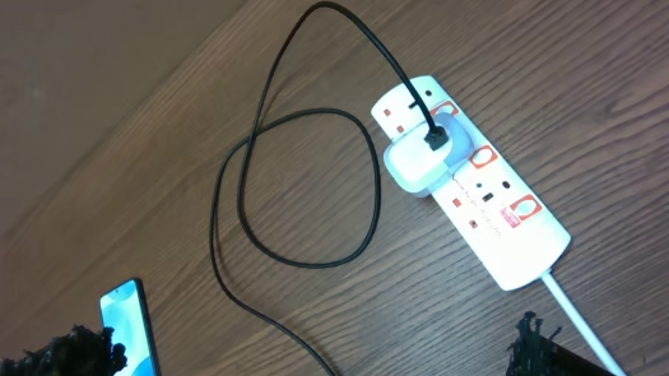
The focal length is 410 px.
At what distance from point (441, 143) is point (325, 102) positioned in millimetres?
169

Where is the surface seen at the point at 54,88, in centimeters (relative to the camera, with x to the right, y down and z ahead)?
(-36.0, -12.8, 51.4)

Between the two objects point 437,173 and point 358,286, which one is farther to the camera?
point 358,286

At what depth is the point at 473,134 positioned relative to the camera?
36.8 cm

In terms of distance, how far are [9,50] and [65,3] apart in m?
0.09

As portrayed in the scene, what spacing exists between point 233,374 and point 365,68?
36.0 centimetres

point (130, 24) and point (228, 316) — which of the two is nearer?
point (228, 316)

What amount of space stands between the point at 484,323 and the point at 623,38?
26.2cm

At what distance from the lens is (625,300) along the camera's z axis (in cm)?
31.7

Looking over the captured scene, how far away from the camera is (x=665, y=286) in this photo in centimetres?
30.9

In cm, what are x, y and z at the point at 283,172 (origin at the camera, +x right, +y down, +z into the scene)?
(-5.8, -1.7, 46.6)

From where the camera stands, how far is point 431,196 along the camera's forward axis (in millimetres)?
392

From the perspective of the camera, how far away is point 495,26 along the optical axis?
402 mm

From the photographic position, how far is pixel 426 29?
1.412 ft

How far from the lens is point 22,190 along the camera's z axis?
0.62 metres

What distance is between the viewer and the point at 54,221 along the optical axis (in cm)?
62.3

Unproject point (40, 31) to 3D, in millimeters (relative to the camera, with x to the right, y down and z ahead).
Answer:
(-333, -177, 453)

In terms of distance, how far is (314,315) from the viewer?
415 millimetres

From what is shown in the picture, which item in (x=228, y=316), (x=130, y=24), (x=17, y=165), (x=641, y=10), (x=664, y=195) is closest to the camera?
(x=664, y=195)

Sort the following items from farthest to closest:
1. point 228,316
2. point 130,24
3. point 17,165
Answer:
point 17,165
point 130,24
point 228,316

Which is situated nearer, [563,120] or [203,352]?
[563,120]

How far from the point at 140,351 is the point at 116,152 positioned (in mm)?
286

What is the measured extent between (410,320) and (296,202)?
17.0cm
